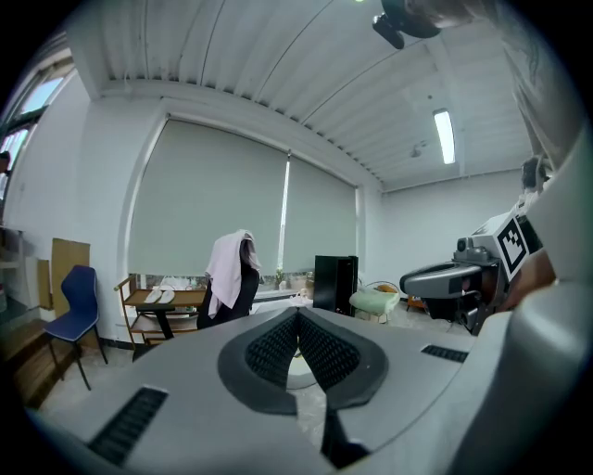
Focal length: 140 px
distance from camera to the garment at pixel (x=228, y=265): 2.0 ft.
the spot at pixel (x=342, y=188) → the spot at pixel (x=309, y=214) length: 3.5 ft.
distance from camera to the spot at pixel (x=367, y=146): 6.6 ft.
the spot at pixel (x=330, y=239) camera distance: 8.0 ft.
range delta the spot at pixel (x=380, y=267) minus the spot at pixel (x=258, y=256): 4.8 ft.
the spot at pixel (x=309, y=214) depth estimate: 7.1 ft.
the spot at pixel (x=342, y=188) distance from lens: 8.7 ft.
